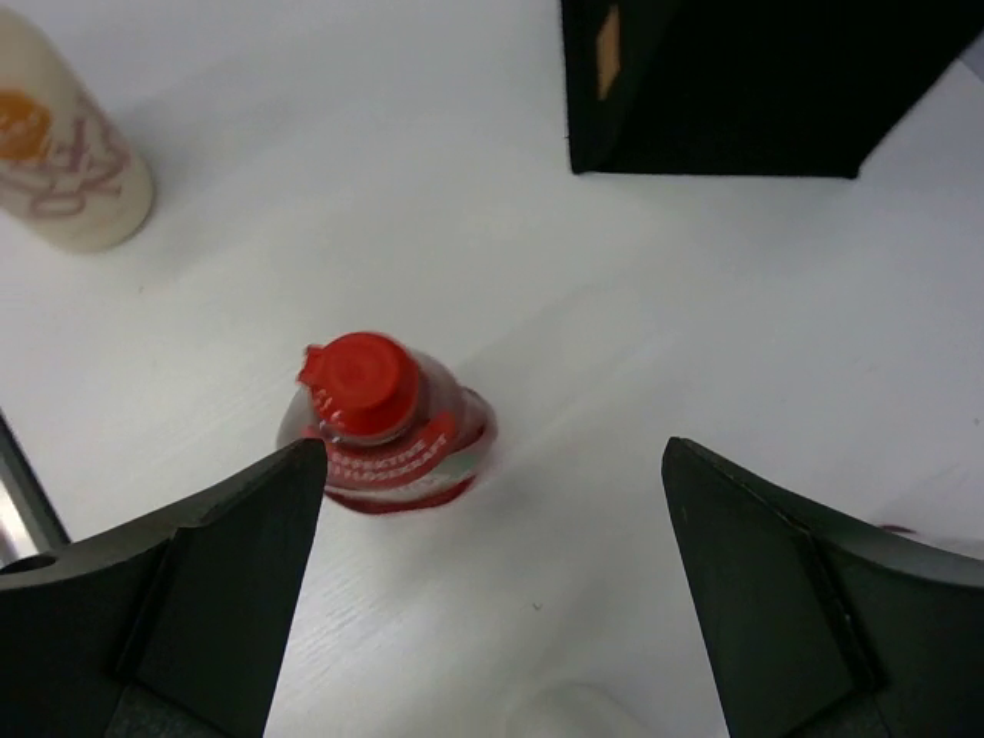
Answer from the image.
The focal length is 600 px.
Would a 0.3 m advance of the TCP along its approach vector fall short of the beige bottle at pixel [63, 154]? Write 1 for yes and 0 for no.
0
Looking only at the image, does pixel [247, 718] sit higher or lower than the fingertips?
In the image, pixel [247, 718] appears lower than the fingertips.
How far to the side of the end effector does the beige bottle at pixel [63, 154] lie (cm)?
21.4 cm to the left to line up with the beige bottle at pixel [63, 154].
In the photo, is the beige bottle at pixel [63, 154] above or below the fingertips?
The beige bottle at pixel [63, 154] appears above the fingertips in the photo.
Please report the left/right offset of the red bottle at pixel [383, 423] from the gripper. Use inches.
From here, 1.1 in to the left.
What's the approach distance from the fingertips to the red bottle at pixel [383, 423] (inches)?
The red bottle at pixel [383, 423]: 0.5 in.
